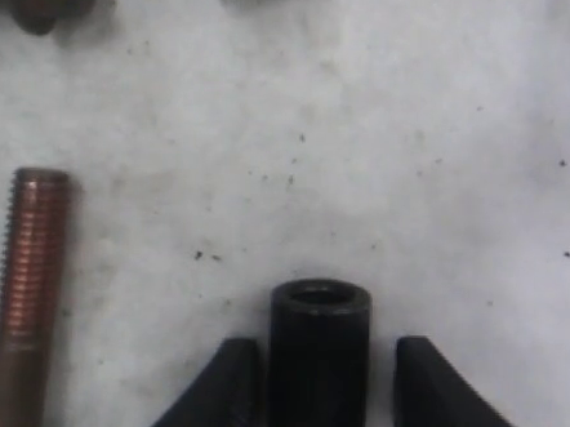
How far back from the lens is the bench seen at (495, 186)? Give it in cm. about 11.8 cm
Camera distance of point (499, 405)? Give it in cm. about 12.7 cm
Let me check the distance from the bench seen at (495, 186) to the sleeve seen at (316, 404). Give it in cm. about 5.2 cm
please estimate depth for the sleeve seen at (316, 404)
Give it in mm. about 107 mm
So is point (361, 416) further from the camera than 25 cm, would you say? no
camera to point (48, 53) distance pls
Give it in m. about 0.110 m
